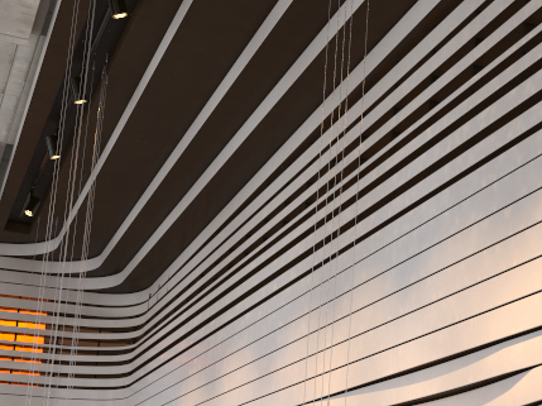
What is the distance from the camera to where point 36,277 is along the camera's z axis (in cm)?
1628

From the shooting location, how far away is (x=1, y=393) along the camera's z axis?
51.6 ft

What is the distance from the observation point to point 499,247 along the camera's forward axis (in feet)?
19.4

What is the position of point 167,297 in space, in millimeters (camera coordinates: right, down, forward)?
(-1331, 1224, 14324)

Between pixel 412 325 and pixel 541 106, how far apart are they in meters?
1.69

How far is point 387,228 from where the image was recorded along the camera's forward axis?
7435 mm

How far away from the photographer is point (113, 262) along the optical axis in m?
15.4

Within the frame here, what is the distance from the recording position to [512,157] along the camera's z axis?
235 inches

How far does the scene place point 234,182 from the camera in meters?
11.4

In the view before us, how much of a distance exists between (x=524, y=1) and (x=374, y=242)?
2012mm

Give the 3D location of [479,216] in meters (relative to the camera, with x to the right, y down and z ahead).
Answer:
(1.16, 0.08, 6.20)

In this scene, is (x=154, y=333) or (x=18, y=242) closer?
(x=154, y=333)

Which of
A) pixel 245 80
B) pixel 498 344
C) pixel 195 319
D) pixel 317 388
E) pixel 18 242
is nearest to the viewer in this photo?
pixel 498 344

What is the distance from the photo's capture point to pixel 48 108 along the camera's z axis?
1131 cm

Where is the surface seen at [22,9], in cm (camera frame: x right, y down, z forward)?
(-206, -159, 949)

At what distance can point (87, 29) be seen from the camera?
32.5 feet

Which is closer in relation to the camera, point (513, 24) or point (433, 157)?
point (513, 24)

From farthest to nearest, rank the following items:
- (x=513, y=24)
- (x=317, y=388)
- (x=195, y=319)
1. (x=195, y=319)
2. (x=317, y=388)
3. (x=513, y=24)

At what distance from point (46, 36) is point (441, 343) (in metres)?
5.42

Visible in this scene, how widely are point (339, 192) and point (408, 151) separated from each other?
1.44 metres

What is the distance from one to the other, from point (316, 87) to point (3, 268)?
336 inches

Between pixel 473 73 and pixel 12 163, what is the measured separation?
7.45 m

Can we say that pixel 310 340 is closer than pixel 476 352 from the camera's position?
No
